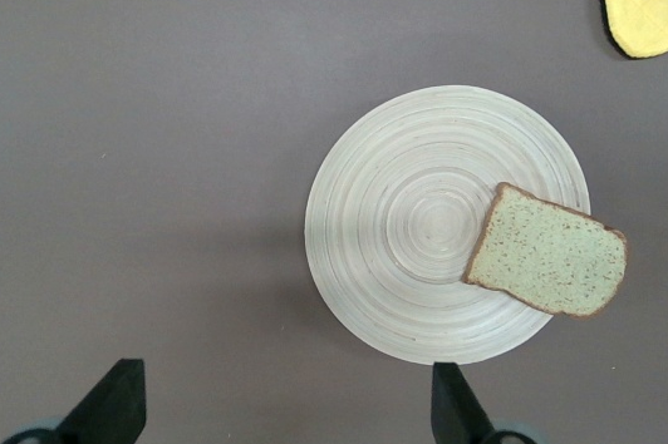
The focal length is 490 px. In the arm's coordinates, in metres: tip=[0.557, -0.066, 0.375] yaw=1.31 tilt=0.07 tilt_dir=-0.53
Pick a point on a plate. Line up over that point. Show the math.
Plate: at (402, 193)
Going straight down, the gripper lands at: (318, 194)
Offset right in the image ≈ 0.092 m
Offset up in the image ≈ -0.003 m
Image right, in the arm's axes = (cos(yaw), sin(yaw)) = (cos(1.31), sin(1.31)) = (0.258, 0.966)
Image up, in the arm's axes = (-sin(yaw), cos(yaw)) = (-0.966, 0.258)
Move = offset right × image right + offset up × image up = 0.092 × (0.258, 0.966) + (-0.003) × (-0.966, 0.258) = (0.027, 0.088) m
Goal = tip + move = (0.557, -0.066) + (0.027, 0.088) = (0.584, 0.022) m
Length of the move = √(0.027² + 0.088²) = 0.092 m
Already lined up (within 0.02 m)? 0.092 ≥ 0.02, so no
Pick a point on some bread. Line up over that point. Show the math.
Bread: at (545, 253)
Going straight down, the gripper lands at: (318, 194)
Offset right in the image ≈ 0.233 m
Offset up in the image ≈ -0.061 m
Image right, in the arm's axes = (cos(yaw), sin(yaw)) = (cos(1.31), sin(1.31)) = (0.258, 0.966)
Image up, in the arm's axes = (-sin(yaw), cos(yaw)) = (-0.966, 0.258)
Move = offset right × image right + offset up × image up = 0.233 × (0.258, 0.966) + (-0.061) × (-0.966, 0.258) = (0.119, 0.209) m
Goal = tip + move = (0.557, -0.066) + (0.119, 0.209) = (0.676, 0.143) m
Length of the move = √(0.119² + 0.209²) = 0.241 m
Already lined up (within 0.02 m)? 0.241 ≥ 0.02, so no
